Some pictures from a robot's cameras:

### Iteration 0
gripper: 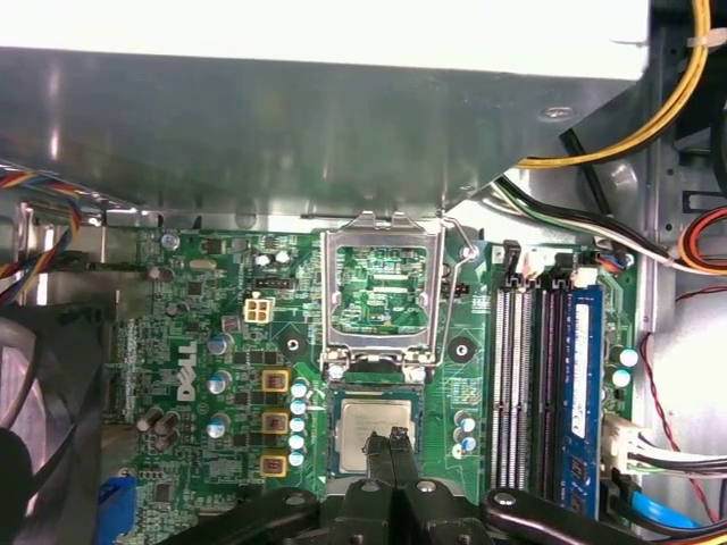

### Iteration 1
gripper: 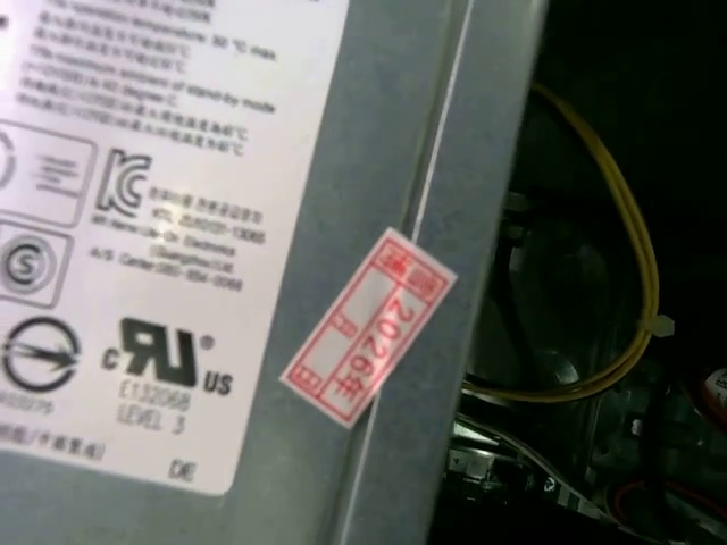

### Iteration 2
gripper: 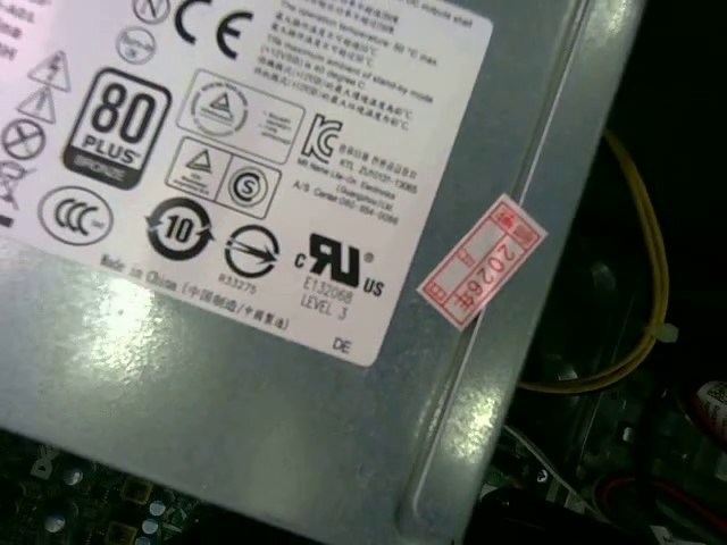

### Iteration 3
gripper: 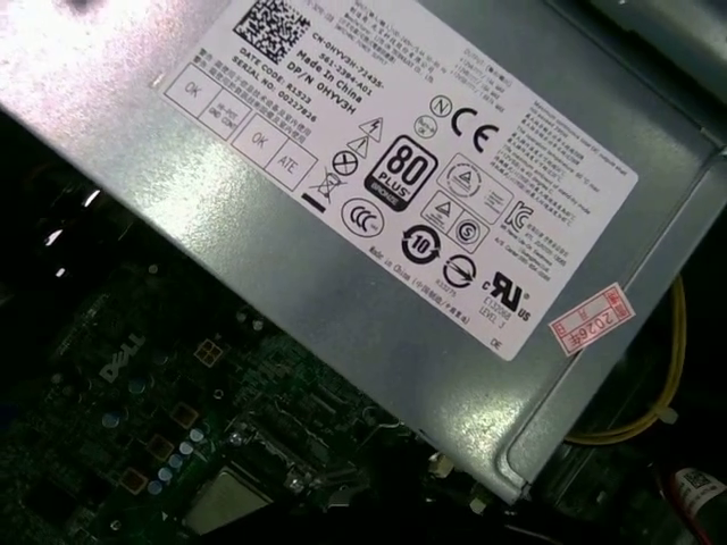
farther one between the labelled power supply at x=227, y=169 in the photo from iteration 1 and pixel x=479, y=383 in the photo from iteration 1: Pixel x=479, y=383 in the photo from iteration 1.
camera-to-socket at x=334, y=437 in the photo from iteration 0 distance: 19 cm.
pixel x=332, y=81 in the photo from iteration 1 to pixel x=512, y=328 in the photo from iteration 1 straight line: 17 cm.
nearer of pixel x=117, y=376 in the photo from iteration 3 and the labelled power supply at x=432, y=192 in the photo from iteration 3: The labelled power supply at x=432, y=192 in the photo from iteration 3.
